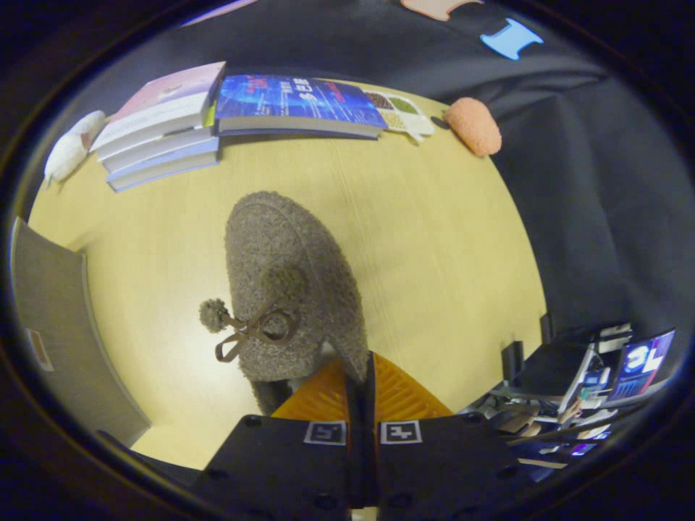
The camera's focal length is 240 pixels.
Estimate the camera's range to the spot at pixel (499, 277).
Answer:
approx. 387 mm
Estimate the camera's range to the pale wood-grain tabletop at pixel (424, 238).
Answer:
approx. 339 mm
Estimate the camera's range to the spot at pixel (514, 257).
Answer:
approx. 430 mm
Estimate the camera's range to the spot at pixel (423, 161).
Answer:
approx. 401 mm
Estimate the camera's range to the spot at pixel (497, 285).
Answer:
approx. 378 mm
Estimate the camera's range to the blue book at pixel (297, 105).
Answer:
approx. 269 mm
